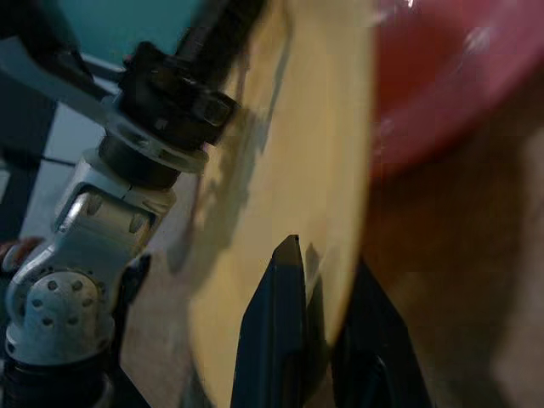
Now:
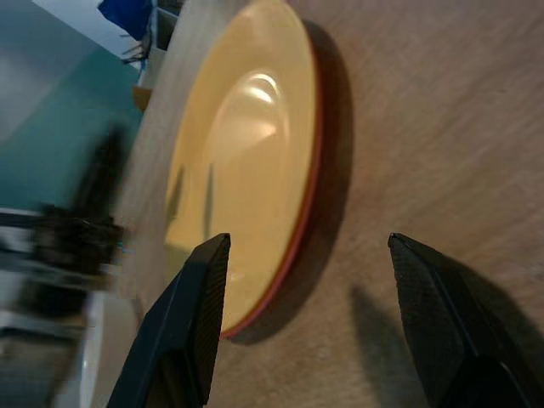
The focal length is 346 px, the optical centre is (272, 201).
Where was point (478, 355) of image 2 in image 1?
on the gripper
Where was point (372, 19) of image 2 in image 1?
out of view
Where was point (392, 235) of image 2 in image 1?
on the gripper
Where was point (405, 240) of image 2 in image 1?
on the gripper
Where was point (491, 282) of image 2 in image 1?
on the gripper
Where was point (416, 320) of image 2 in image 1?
on the gripper
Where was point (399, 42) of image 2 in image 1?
out of view
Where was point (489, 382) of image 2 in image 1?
on the gripper
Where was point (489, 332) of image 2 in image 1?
on the gripper
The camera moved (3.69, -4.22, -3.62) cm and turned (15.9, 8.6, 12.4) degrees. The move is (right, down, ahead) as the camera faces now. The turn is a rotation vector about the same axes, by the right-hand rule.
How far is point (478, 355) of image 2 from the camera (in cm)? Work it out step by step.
Same point in image 1: it moves with the camera, so can't triangulate
Depth: about 6.7 cm
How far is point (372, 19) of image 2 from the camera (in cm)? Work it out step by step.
Same point in image 1: out of view, so can't triangulate
Depth: about 14.7 cm
